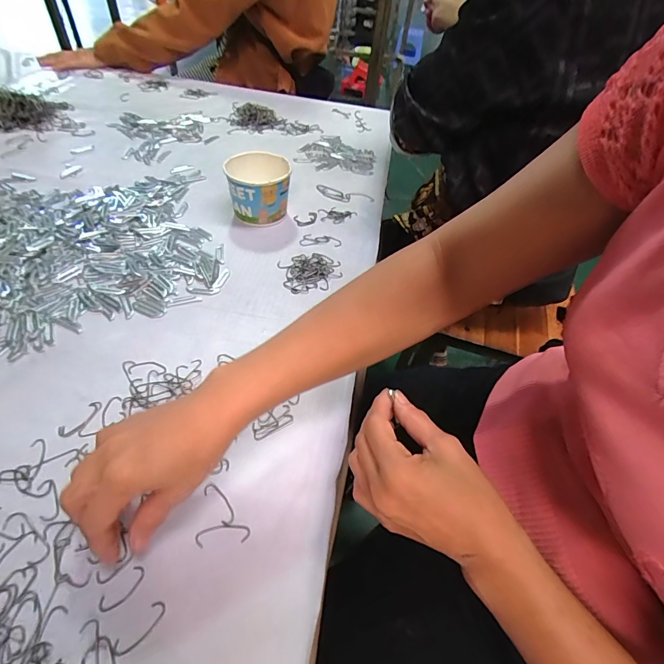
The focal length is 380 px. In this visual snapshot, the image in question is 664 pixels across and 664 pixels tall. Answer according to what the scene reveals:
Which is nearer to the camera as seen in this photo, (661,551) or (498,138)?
(661,551)

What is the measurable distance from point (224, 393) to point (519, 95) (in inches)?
17.17

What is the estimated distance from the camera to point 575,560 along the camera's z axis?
26.9 centimetres

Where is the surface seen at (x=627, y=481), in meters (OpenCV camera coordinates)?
(0.152, 0.077, 0.198)

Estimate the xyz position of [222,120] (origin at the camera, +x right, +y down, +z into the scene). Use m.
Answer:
(-0.226, -0.435, 0.792)

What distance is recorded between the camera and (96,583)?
27.4cm

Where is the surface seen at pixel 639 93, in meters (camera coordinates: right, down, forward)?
(0.159, -0.123, 0.198)

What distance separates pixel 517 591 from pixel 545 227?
22.0 centimetres

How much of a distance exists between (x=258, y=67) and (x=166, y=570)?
3.618 ft

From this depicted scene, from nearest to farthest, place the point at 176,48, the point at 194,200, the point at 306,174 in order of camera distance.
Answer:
the point at 194,200 → the point at 306,174 → the point at 176,48

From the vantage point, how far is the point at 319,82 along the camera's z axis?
3.581 ft

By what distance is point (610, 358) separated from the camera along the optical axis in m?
0.215

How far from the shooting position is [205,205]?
593 millimetres

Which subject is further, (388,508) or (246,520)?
(246,520)

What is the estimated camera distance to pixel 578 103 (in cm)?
41.5

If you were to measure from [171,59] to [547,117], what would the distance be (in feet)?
2.879

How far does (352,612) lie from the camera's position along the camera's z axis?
364 millimetres

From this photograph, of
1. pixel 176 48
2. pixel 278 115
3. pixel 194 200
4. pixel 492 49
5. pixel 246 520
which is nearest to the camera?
pixel 246 520

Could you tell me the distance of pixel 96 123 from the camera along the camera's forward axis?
741 mm

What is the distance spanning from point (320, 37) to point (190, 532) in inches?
41.92

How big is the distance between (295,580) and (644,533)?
22.1 centimetres

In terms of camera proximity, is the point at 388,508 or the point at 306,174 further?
the point at 306,174

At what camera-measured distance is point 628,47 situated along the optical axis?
15.07 inches
